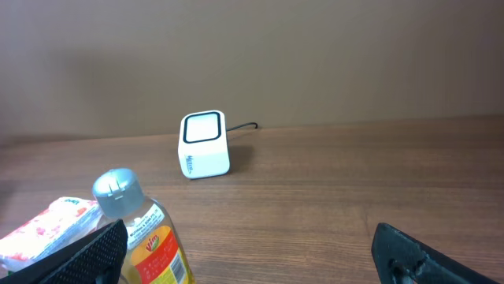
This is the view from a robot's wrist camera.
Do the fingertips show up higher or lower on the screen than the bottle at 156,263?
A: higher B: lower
A
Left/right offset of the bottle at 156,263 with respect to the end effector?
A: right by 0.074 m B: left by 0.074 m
B
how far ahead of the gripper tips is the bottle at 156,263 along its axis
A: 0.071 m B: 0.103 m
A
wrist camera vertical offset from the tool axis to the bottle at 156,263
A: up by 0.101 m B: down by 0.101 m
B
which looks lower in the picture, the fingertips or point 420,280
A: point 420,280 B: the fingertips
A
